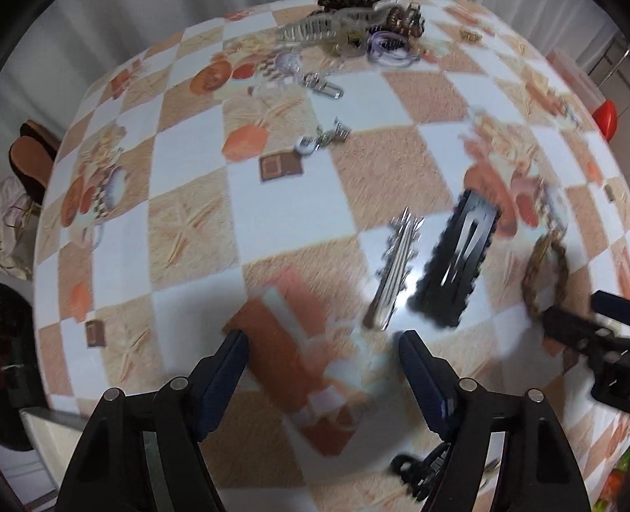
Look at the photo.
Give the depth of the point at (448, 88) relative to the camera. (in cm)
Around 15.7 cm.
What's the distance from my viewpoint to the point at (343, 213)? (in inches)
Around 5.3 in.
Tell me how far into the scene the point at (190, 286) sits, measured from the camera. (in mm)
Around 131 mm.
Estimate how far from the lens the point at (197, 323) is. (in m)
Around 0.126 m.
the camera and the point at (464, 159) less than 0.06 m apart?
No.
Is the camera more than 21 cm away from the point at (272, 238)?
No.
